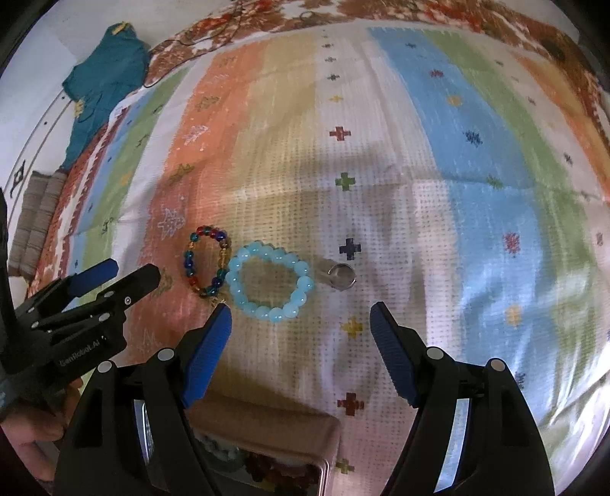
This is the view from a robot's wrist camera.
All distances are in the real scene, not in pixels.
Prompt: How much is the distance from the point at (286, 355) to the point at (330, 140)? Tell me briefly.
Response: About 19.0 cm, straight-line.

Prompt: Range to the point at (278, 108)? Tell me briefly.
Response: 24.0 cm or so.

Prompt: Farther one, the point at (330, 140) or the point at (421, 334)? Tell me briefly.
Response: Farther: the point at (330, 140)

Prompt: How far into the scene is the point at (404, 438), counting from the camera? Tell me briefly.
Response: 11.5 cm.

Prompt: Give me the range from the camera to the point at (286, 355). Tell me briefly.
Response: Close to 16.1 cm.

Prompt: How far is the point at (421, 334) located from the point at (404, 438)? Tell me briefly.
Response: About 8.1 cm apart.

